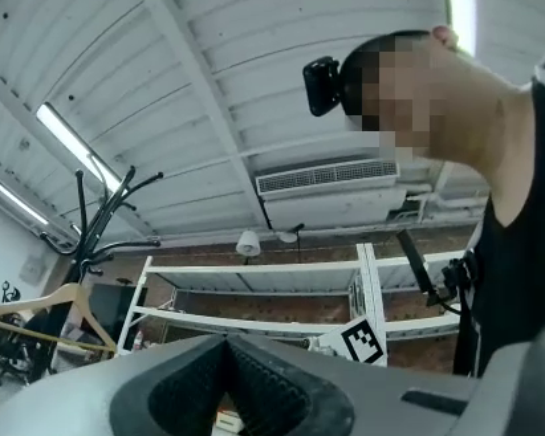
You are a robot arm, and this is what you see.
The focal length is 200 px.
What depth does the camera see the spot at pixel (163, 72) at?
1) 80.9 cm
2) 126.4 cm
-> 2
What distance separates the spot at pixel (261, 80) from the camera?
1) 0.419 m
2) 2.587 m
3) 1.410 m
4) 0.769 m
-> 3
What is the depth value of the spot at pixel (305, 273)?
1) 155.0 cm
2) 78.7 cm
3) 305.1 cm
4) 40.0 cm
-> 1
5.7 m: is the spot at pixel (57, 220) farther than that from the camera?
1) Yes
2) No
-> 2
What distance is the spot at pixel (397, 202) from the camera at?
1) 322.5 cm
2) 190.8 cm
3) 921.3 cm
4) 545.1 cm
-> 2
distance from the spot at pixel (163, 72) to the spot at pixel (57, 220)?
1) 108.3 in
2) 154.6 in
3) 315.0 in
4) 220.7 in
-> 2
